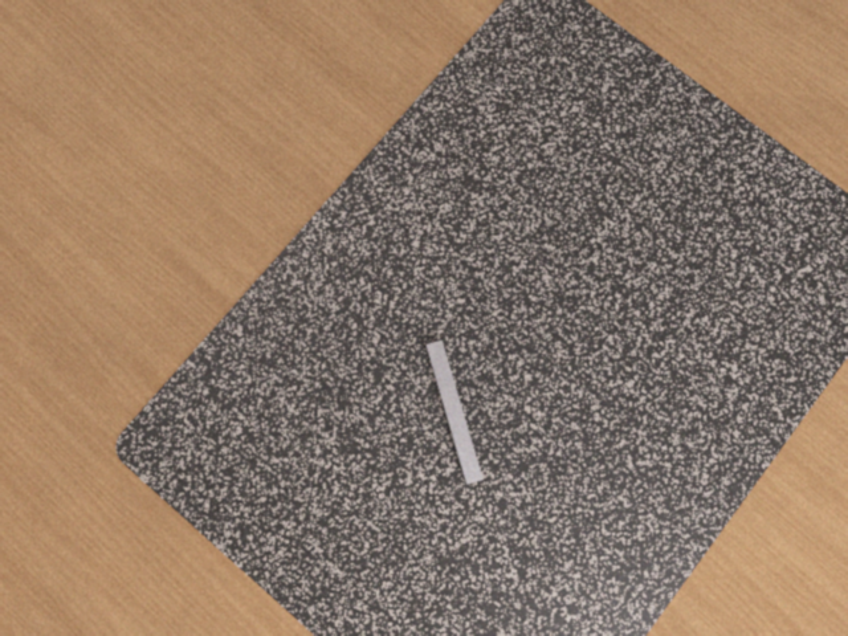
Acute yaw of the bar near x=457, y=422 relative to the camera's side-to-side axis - 74°
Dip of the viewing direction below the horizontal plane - 82°
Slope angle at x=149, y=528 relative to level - 0°
